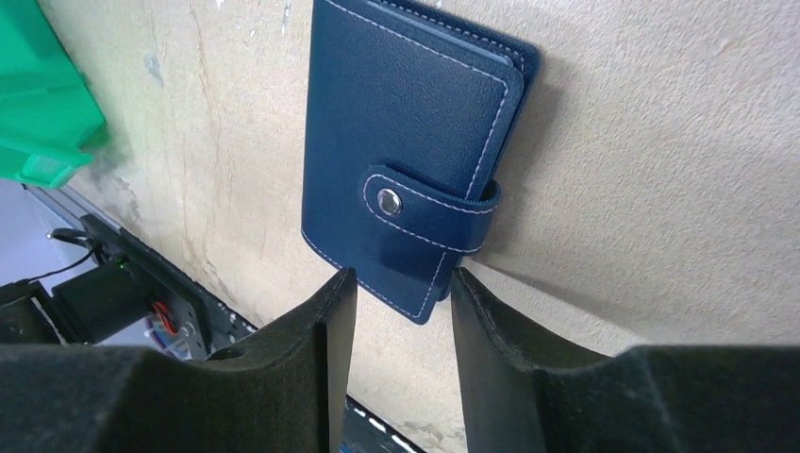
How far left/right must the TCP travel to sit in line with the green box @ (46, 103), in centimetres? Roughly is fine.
Left 24 cm.
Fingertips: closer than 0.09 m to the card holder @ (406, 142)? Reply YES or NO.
YES.
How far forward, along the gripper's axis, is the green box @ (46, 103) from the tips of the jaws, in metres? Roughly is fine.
0.16 m.
